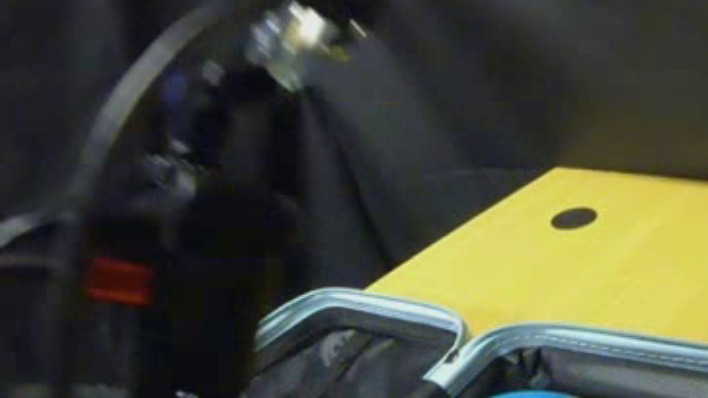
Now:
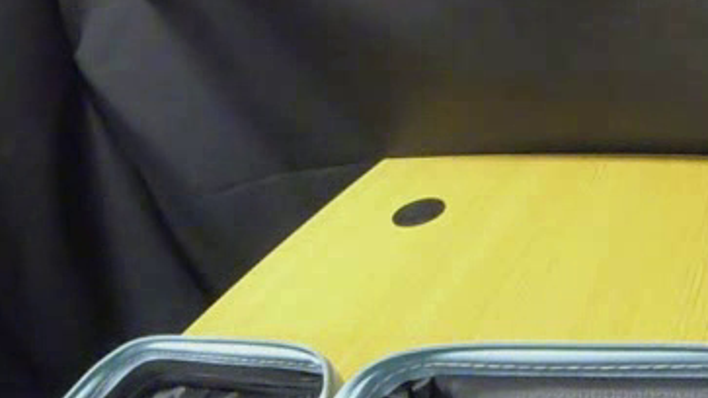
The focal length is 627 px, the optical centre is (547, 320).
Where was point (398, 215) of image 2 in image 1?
[556, 218]
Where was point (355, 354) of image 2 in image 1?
[487, 321]
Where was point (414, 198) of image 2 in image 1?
[573, 205]
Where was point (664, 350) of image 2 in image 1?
[702, 350]
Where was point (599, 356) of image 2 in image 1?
[656, 348]
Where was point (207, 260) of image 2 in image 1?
[392, 234]
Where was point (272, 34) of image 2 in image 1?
[466, 50]
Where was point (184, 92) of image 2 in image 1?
[387, 90]
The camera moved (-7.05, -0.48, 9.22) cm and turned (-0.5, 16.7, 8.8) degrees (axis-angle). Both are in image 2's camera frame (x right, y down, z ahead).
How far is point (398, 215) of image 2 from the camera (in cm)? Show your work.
Match in image 1: (556, 218)
Lens distortion: too large to triangulate
Estimated depth ≈ 64.2 cm
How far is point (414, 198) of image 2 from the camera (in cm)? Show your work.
Match in image 1: (573, 205)
Lens distortion: too large to triangulate
Estimated depth ≈ 66.4 cm
